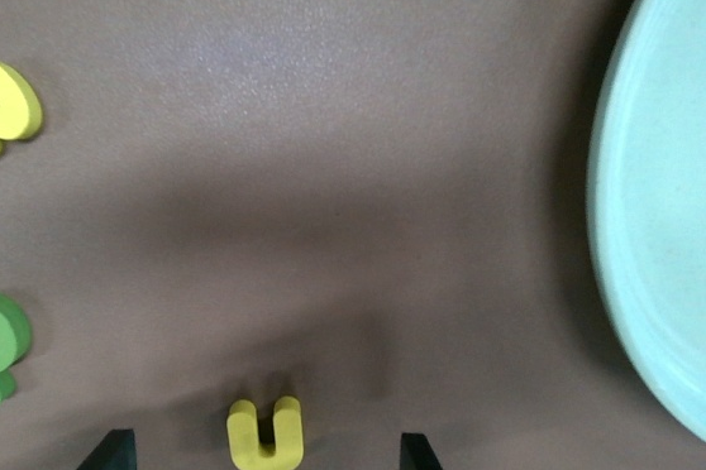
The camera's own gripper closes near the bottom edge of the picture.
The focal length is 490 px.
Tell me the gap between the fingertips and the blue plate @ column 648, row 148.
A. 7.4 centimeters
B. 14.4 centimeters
B.
